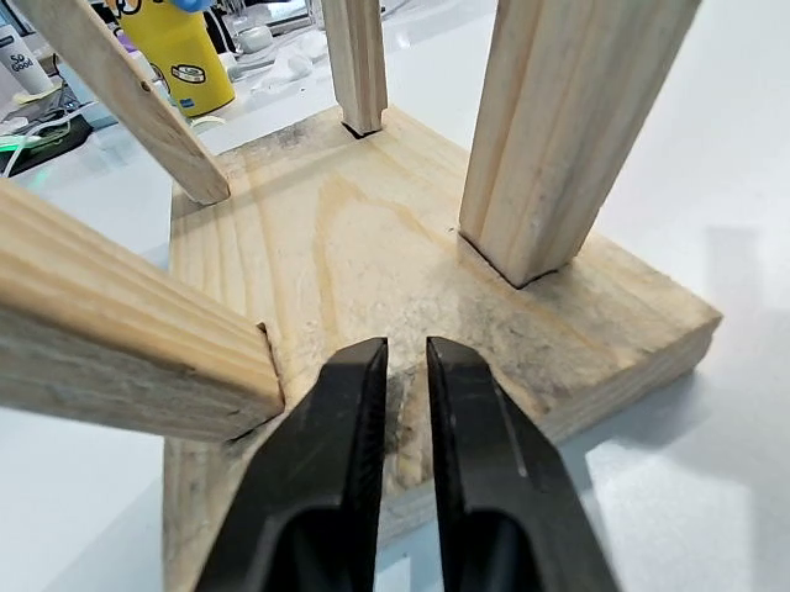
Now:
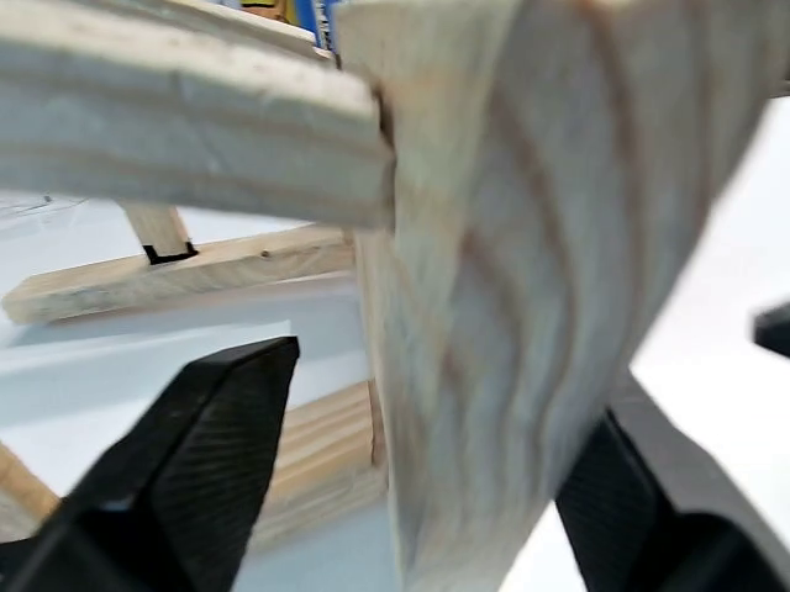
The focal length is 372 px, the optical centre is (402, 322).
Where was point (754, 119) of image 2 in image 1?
out of view
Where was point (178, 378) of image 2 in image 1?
on the gripper
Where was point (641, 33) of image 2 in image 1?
out of view
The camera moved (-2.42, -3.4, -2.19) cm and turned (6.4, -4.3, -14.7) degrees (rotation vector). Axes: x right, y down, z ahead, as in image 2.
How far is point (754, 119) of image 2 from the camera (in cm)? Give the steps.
Same point in image 1: out of view, so can't triangulate
Depth by eye ~ 3.9 cm
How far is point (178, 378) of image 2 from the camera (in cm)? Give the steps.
Same point in image 1: it moves with the camera, so can't triangulate
Depth by eye ~ 6.8 cm
